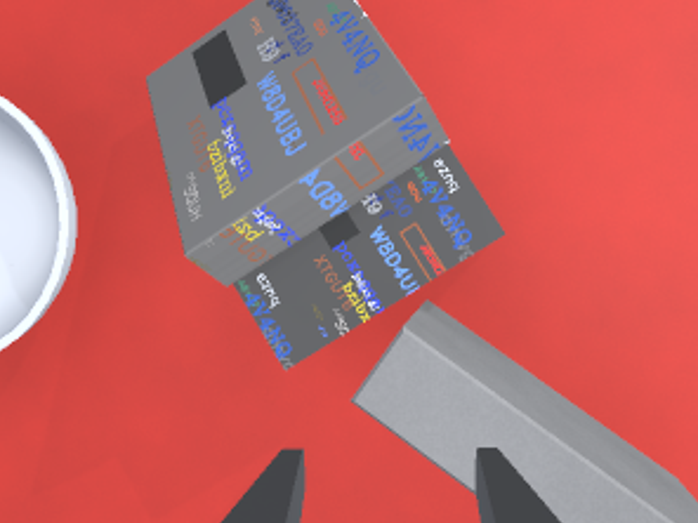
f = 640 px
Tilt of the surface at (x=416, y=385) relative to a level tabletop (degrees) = 0
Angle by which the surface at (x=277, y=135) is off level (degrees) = 35
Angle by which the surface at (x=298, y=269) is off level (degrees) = 0
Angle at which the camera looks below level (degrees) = 79
